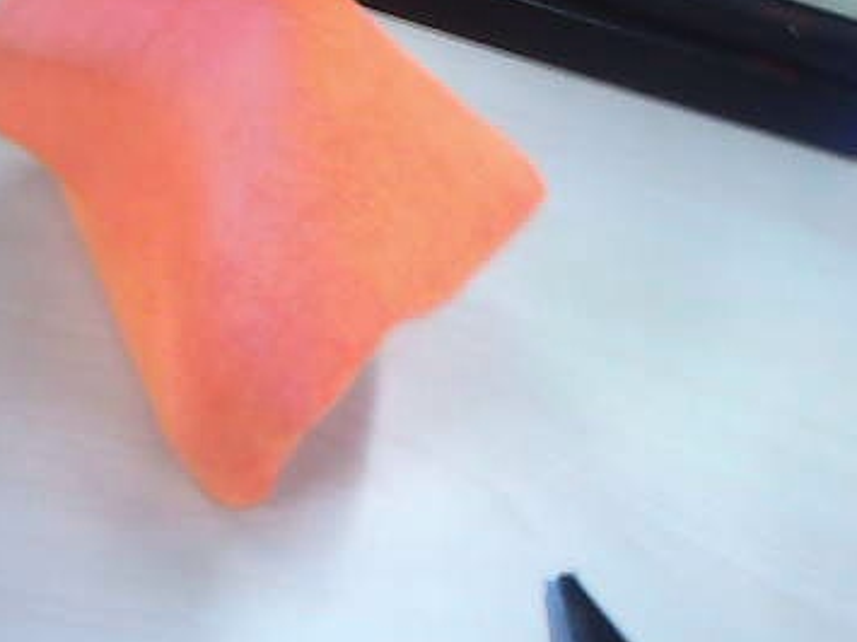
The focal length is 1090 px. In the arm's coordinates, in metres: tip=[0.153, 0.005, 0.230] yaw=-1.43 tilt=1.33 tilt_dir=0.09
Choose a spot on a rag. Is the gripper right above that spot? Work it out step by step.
Rag: pixel (252, 191)
Where the gripper would land: below the image
Offset right in the image ≈ 0.004 m
Offset up in the image ≈ 0.139 m
Image right, in the arm's axes = (cos(yaw), sin(yaw)) = (cos(-1.43), sin(-1.43)) = (0.140, -0.990)
Image up, in the arm's axes = (-sin(yaw), cos(yaw)) = (0.990, 0.140)
Move = offset right × image right + offset up × image up = 0.004 × (0.140, -0.990) + 0.139 × (0.990, 0.140) = (0.138, 0.016) m
New position = tip + move = (0.153, 0.005) + (0.138, 0.016) = (0.291, 0.021) m
Length of the move = √(0.138² + 0.016²) = 0.139 m
Lined up (within 0.02 m)? 0.139 ≥ 0.02, so no
